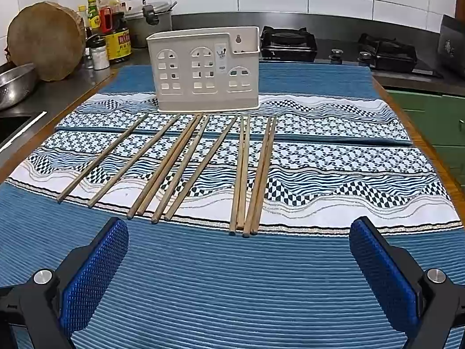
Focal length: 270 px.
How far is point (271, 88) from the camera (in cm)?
58.0
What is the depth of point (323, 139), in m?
0.40
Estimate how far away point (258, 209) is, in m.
0.29
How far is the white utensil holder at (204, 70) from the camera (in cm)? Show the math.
Actual size ≈ 18.6 cm
Edges: (152, 72), (258, 68)
Apparent size = √((258 - 152)² + (72 - 68)²) = 106 px
Distance = focal length × actual size / apparent size = 270 × 18.6 / 106 = 47.4 cm
